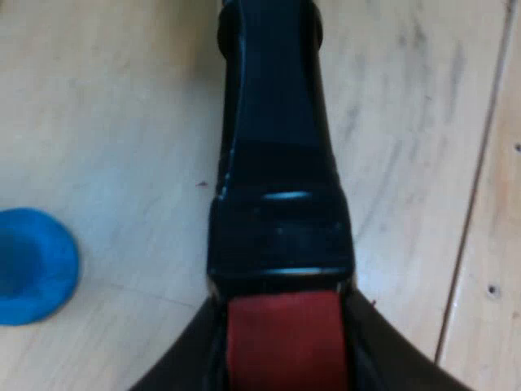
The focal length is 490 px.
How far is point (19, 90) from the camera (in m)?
0.241
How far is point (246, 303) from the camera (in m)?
0.087
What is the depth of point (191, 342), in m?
0.088
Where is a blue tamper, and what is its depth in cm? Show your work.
Position in the image: (32, 265)
Edges: (40, 211), (40, 320)
Apparent size = 320 - 211 = 109 px
True size: about 4.6 cm
Distance from the camera = focal length * true size / apparent size = 490 * 4.6 / 109 = 20.7 cm
